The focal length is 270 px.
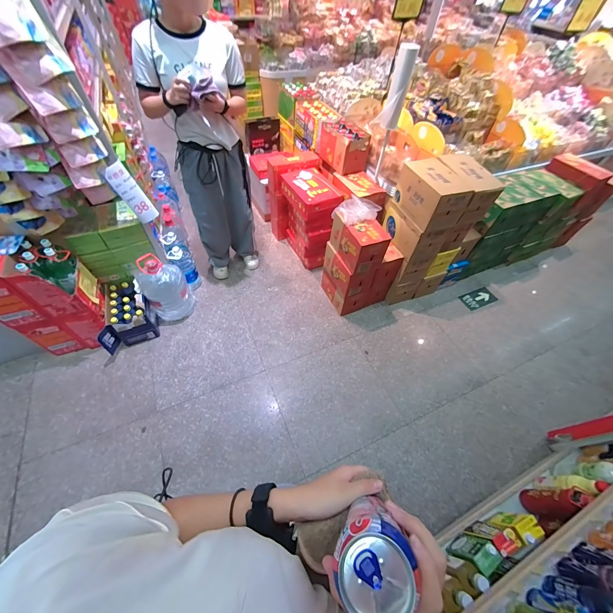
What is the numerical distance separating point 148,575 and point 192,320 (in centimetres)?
177.7

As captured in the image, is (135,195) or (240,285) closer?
(135,195)

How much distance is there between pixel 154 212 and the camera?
4.760 feet

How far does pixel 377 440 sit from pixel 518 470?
75.6cm

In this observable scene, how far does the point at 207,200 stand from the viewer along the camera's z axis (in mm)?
1586

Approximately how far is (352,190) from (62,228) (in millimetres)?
1586

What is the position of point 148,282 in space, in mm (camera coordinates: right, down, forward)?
(-917, -138, 1549)

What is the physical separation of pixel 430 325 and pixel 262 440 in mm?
1390

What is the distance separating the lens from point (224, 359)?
166.5 cm

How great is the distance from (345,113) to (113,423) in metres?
2.45

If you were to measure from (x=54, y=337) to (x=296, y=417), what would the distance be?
1422mm

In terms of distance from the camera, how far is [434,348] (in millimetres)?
1803

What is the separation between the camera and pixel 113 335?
154.3cm

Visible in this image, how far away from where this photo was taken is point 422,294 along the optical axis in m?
2.07

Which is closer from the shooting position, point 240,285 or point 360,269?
point 360,269

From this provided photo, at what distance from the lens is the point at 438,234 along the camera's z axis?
61.14 inches

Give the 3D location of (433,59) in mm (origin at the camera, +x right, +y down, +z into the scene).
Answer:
(964, -1868, 2017)

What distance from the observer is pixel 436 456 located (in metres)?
1.42

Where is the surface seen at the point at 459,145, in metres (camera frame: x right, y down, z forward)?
(1.083, -1.139, 1.881)

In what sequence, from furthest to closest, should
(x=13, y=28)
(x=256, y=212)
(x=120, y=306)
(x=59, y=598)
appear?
(x=256, y=212) → (x=120, y=306) → (x=13, y=28) → (x=59, y=598)

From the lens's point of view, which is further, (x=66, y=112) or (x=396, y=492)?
(x=396, y=492)

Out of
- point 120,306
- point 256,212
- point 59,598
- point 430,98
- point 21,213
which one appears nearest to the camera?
point 59,598

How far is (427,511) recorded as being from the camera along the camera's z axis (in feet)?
4.12
